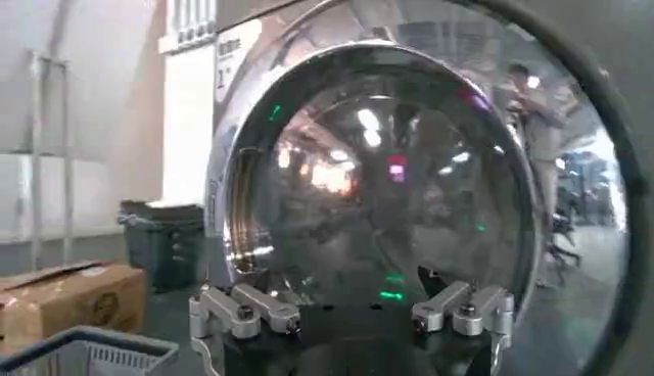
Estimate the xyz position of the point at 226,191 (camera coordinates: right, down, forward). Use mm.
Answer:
(-158, -5, 511)

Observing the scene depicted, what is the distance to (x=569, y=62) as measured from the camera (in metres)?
0.30

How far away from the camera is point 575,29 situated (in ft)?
0.97

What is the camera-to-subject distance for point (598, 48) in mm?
285

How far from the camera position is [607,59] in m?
0.28

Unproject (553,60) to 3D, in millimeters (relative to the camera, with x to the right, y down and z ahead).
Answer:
(206, -124, 310)

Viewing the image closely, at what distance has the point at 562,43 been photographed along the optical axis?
0.983ft

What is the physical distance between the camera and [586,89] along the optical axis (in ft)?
0.97

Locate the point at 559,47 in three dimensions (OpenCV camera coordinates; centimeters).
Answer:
(20.8, -13.4, 30.4)

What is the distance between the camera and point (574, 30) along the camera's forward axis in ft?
0.97

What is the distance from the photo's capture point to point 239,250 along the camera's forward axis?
20.11 inches

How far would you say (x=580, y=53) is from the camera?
28.9cm
